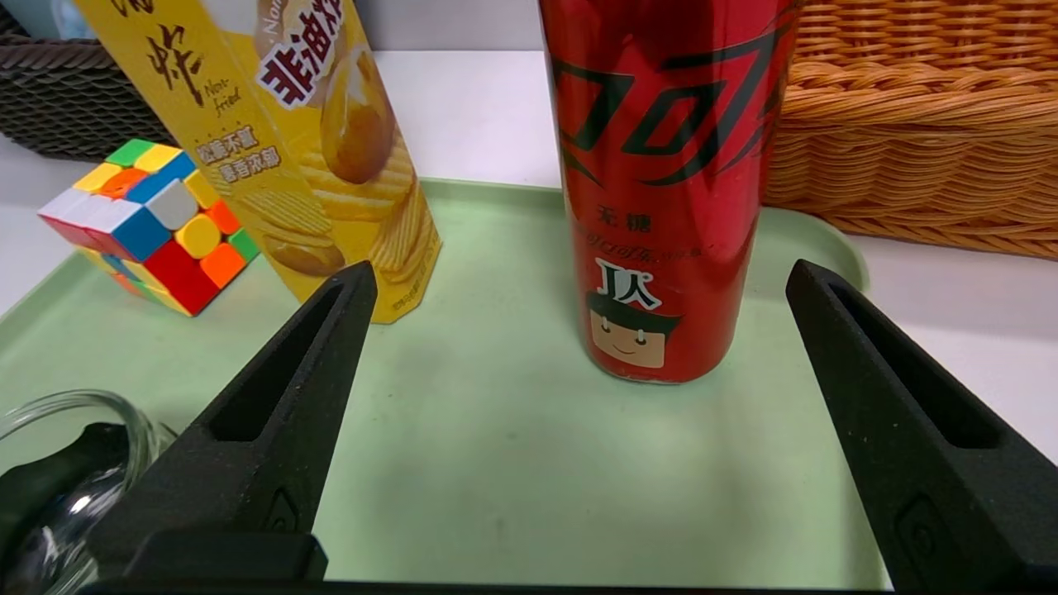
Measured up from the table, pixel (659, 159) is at 11 cm.
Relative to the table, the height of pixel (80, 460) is 3 cm.
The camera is 18 cm above the table.
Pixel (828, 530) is 0 cm above the table.
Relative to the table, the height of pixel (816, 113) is 8 cm.
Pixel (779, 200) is 2 cm above the table.
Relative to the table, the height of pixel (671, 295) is 6 cm.
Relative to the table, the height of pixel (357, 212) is 7 cm.
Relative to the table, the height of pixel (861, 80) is 9 cm.
